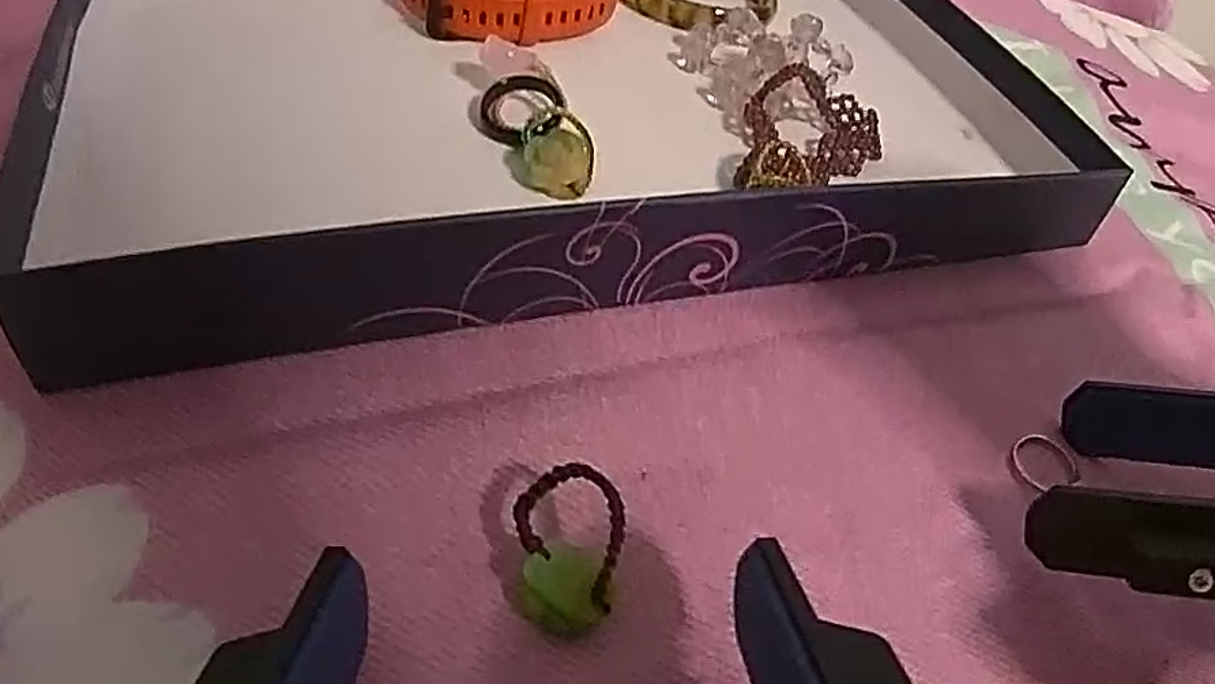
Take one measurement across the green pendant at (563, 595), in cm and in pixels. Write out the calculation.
Real size ≈ 1.5 cm
Opposite edges: (558, 637), (571, 546)
Size in the image = √((571 - 558)² + (637 - 546)²) = 92 px
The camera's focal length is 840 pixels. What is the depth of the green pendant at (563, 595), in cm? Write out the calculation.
Depth = focal length · real size / size in the image = 840 · 1.5 / 92 = 13.7 cm
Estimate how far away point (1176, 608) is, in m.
0.144
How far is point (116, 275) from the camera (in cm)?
12.9
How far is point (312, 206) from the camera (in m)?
0.184
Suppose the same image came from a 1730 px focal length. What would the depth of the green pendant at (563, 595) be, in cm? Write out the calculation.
Depth = focal length · real size / size in the image = 1730 · 1.5 / 92 = 28.2 cm
